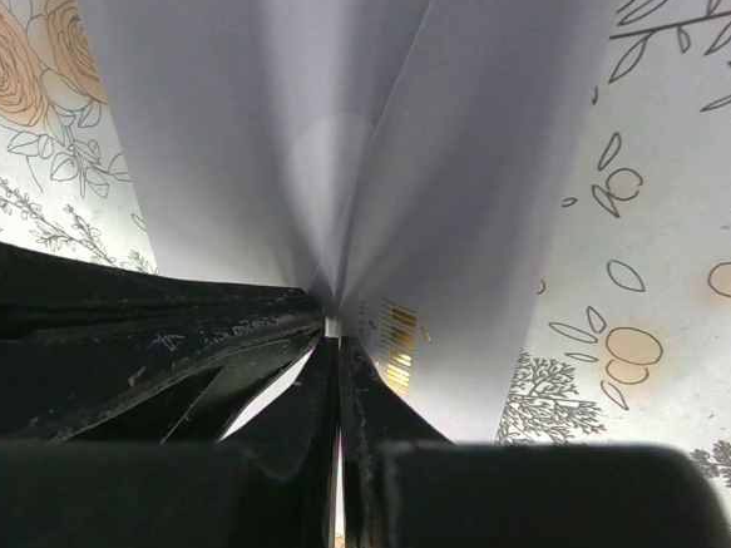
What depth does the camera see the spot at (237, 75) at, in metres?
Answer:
0.115 m.
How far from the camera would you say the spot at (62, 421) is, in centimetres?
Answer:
7.2 cm.
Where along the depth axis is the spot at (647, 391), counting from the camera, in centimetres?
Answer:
12.0 cm.
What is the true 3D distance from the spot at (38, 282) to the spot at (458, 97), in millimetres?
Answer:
79 mm.
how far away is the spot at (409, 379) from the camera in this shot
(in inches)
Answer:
5.8 in.
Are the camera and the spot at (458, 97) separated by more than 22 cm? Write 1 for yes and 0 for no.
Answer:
0
